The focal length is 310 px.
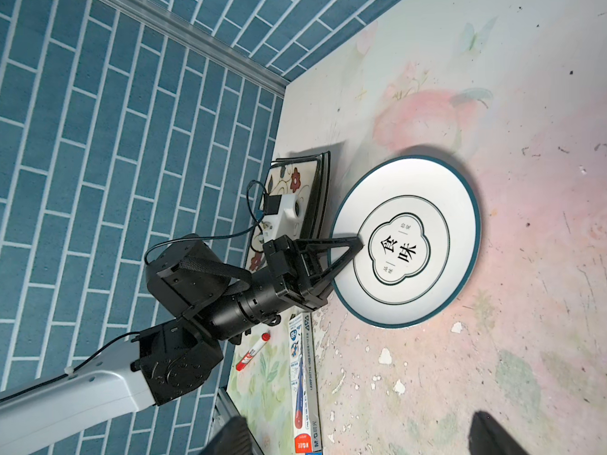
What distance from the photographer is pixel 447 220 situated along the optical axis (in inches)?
11.66

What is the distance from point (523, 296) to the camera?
0.728 ft

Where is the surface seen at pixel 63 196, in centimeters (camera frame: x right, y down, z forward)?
(-43.6, -4.9, 66.2)

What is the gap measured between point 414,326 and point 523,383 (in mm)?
117

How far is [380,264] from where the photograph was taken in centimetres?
34.6

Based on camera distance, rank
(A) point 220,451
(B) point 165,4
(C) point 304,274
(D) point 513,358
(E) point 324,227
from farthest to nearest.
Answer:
(B) point 165,4 → (E) point 324,227 → (C) point 304,274 → (D) point 513,358 → (A) point 220,451

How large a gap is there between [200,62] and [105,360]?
64.1 centimetres

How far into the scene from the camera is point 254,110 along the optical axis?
82.6 cm

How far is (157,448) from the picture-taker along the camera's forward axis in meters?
0.73

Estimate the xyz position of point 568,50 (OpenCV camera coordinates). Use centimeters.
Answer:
(22.1, -13.9, 23.5)

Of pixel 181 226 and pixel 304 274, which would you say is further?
pixel 181 226

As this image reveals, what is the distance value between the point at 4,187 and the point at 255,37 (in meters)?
0.52

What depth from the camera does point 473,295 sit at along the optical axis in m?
0.26

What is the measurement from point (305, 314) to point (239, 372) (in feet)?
1.03

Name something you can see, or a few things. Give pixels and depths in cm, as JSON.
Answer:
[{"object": "round white plate", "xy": [411, 243], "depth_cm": 32.4}]

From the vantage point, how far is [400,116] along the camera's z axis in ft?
1.32

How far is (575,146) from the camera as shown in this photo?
0.21 meters

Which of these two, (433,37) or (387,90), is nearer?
(433,37)
